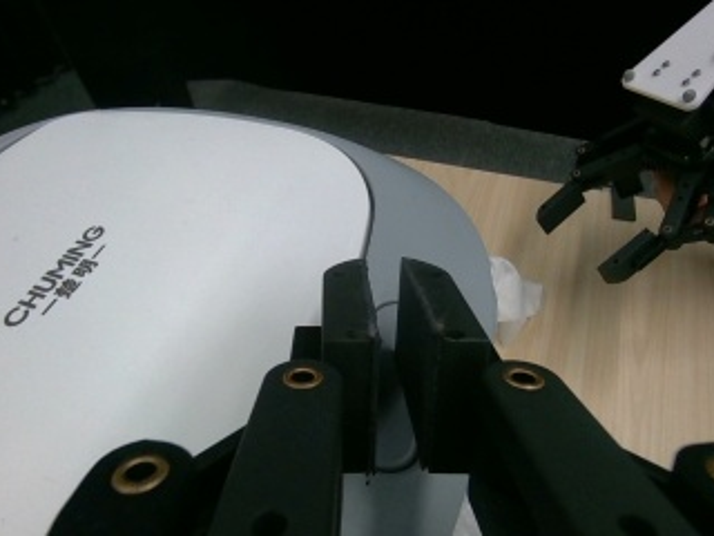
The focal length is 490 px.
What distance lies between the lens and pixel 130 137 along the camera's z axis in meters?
0.175

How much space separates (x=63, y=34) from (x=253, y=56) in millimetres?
667

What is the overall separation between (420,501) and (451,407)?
0.023 metres

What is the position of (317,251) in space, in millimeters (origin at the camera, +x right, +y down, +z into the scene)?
(-11, -5, 133)

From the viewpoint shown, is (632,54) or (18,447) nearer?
(18,447)

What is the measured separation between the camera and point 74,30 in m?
1.543

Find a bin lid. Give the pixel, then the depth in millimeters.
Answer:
(143, 278), 129 millimeters

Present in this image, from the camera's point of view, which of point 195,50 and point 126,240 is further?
point 195,50

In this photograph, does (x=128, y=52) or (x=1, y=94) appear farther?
(x=1, y=94)

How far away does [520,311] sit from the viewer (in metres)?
0.387

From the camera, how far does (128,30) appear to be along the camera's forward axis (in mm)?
1482

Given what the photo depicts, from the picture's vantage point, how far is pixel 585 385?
1.216ft

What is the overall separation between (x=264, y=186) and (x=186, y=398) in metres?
0.072

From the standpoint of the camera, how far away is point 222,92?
5.655 ft

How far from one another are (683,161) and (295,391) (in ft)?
1.172

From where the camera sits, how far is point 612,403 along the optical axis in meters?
0.361

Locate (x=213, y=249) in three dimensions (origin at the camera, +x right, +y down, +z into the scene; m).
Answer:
(-0.041, -0.005, 0.135)

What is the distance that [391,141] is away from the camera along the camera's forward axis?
1.477 metres
